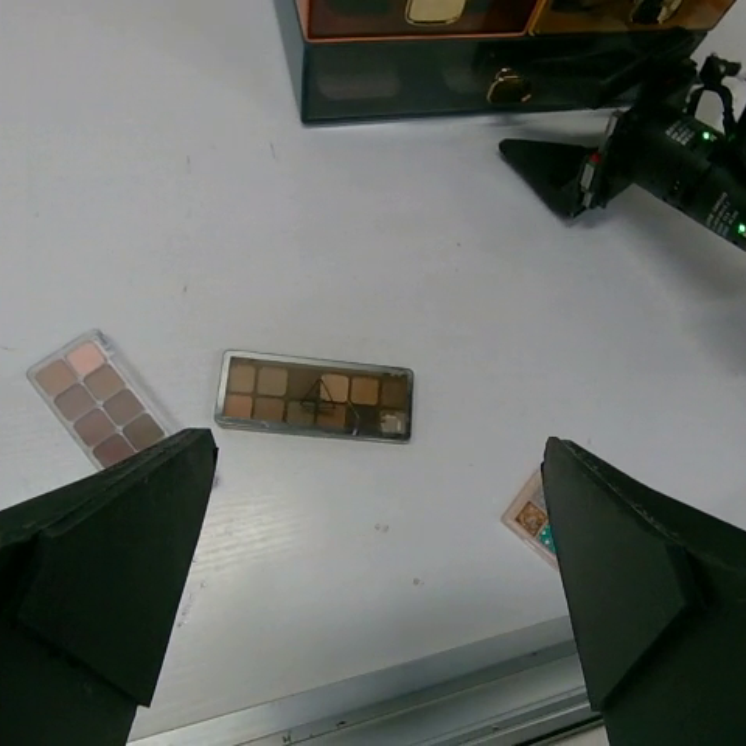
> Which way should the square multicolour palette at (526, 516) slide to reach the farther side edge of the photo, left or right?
left
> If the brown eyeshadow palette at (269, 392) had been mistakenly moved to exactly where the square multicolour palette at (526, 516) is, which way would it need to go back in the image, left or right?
left
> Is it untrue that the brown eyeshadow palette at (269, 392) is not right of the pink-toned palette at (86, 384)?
yes
